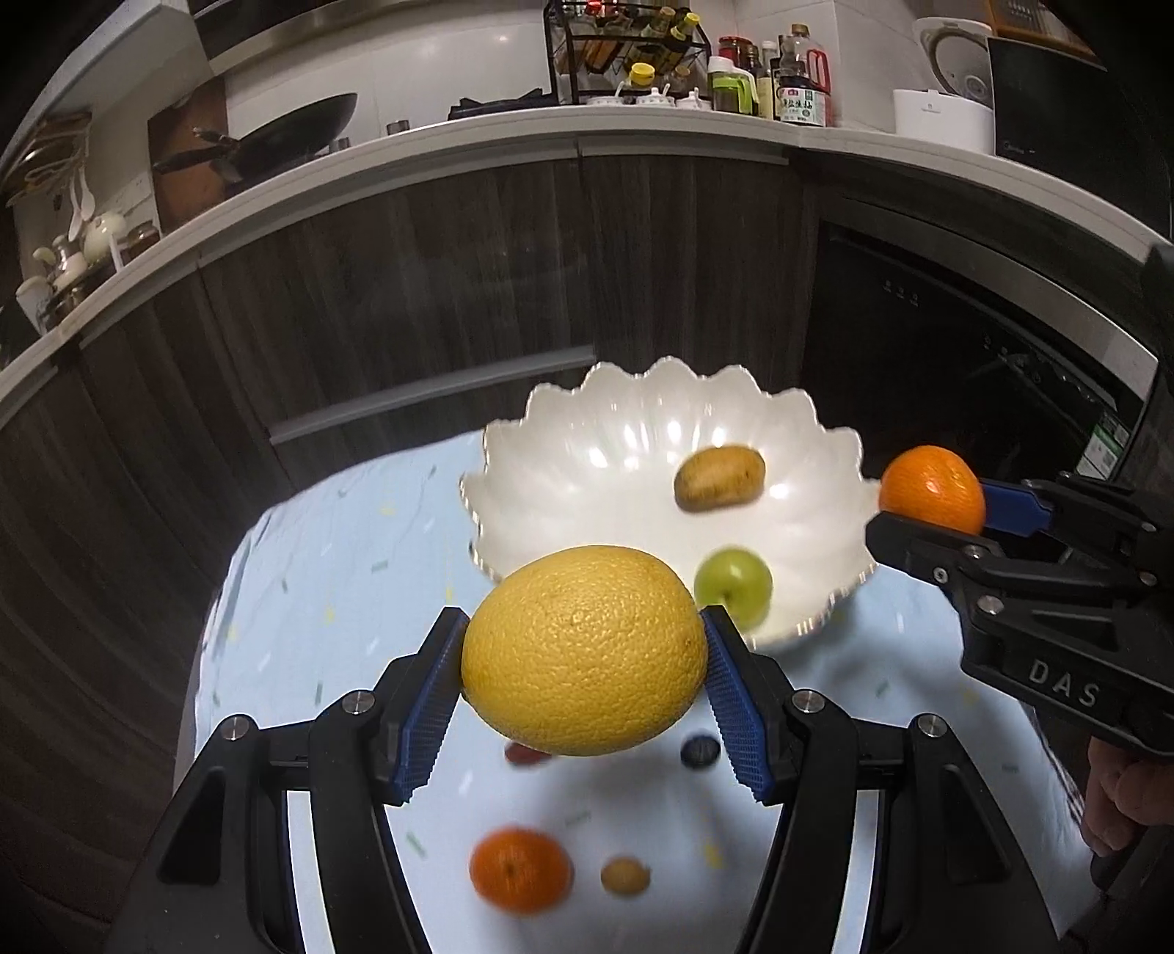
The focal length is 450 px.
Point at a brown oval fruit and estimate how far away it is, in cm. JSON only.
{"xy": [715, 478], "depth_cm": 32.4}
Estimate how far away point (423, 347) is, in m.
0.635
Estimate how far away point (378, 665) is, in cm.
26.4
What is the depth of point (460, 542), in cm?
34.3
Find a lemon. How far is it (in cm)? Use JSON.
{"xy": [585, 654], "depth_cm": 8.5}
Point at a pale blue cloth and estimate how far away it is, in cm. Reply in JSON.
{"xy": [340, 581], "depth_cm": 31.7}
